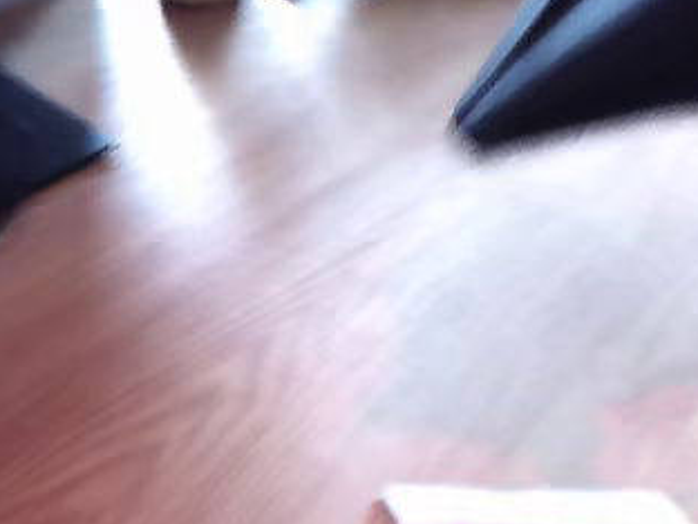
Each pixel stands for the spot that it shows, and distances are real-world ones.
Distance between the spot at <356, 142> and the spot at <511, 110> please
Looks like 0.321 metres.
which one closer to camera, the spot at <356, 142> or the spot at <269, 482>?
The spot at <269, 482> is nearer.
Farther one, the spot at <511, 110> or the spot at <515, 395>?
The spot at <515, 395>, I'd say.
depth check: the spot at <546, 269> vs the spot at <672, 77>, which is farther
The spot at <546, 269> is farther.
